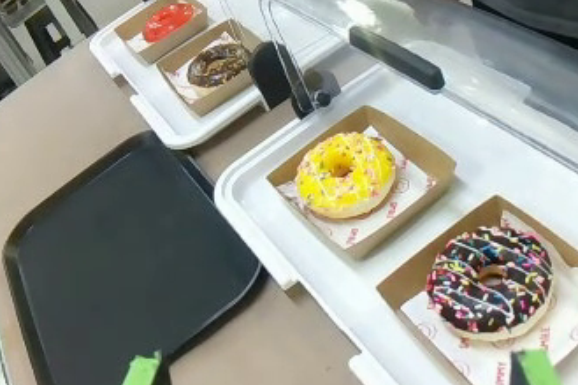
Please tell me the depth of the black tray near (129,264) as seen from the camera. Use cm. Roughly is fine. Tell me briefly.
Estimated at 65 cm.
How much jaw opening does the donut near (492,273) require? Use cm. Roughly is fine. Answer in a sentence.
That'd be about 9 cm.
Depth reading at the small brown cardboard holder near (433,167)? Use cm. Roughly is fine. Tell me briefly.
Approximately 57 cm.
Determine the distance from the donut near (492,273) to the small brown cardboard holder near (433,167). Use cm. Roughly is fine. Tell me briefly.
15 cm
